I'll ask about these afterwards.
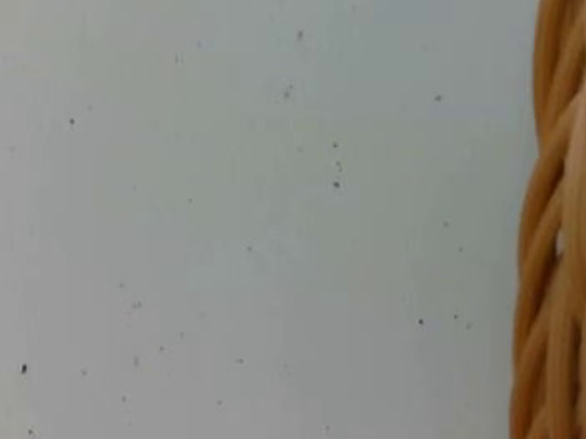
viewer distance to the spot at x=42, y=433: 191 mm
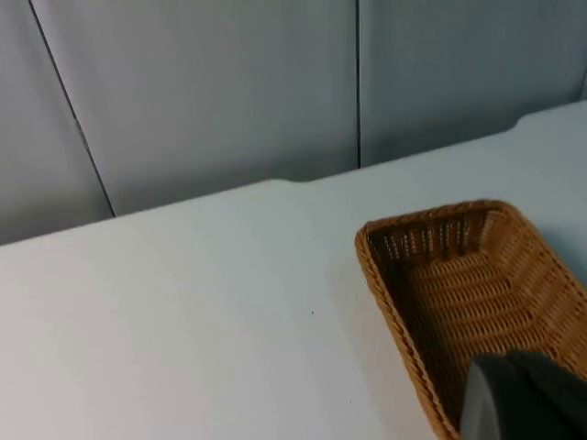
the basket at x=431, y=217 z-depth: 652 mm
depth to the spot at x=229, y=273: 706 mm
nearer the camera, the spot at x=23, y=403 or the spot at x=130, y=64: The spot at x=23, y=403
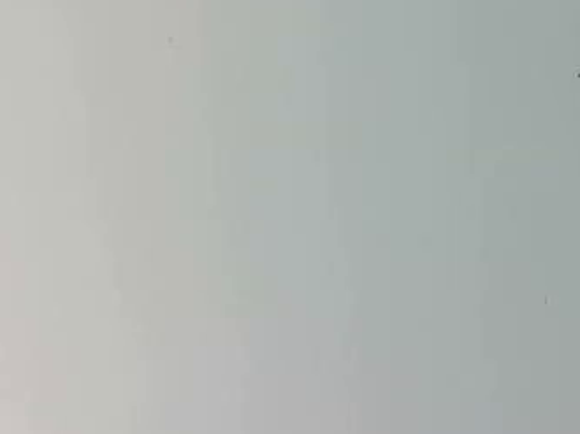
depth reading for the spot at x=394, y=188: 533 mm
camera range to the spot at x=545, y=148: 533 mm
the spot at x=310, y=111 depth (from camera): 580 mm
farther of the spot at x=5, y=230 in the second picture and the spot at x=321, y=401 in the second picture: The spot at x=5, y=230 in the second picture
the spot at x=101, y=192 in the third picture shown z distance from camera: 568 mm
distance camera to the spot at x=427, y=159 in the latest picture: 542 mm
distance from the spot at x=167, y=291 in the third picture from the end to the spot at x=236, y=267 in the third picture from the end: 15 mm
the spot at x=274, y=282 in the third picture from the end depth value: 210 mm
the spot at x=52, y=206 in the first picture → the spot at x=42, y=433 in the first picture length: 42 mm
